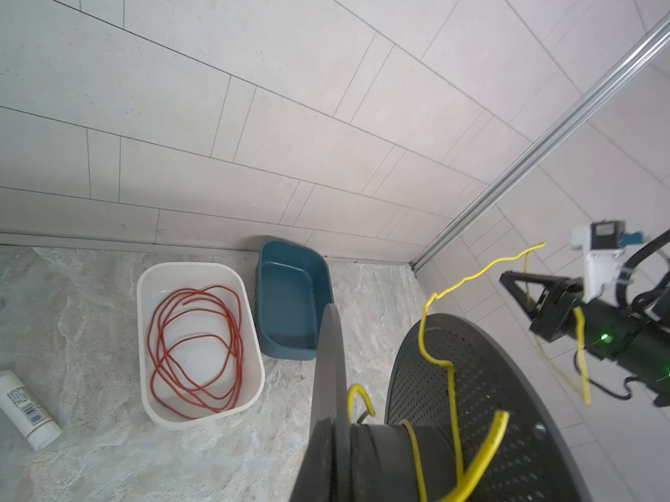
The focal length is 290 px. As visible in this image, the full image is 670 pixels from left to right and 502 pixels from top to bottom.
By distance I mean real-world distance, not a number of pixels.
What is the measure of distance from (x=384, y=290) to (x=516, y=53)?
0.562 metres

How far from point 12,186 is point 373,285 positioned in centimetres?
72.5

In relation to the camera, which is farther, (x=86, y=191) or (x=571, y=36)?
(x=571, y=36)

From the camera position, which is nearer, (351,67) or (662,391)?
(662,391)

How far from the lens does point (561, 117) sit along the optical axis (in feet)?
2.372

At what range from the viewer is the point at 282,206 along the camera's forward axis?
63.8 centimetres

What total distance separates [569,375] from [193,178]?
0.920 m

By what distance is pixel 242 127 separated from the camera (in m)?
0.479

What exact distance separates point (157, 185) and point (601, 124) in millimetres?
946

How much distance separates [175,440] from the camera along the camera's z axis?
15.45 inches

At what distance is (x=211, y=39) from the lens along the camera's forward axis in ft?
1.252

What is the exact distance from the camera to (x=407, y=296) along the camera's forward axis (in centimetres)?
87.8

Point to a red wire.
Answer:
(235,340)

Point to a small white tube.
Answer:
[25, 408]

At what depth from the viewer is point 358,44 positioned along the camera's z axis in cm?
44.6

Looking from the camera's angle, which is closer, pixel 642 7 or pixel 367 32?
pixel 367 32

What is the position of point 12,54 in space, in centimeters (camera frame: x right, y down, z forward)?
(-35.2, -20.2, 32.8)

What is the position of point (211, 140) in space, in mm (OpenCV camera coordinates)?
(-200, -164, 477)

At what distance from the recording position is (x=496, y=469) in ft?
0.313

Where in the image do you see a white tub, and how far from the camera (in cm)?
(192,267), 50.6 cm
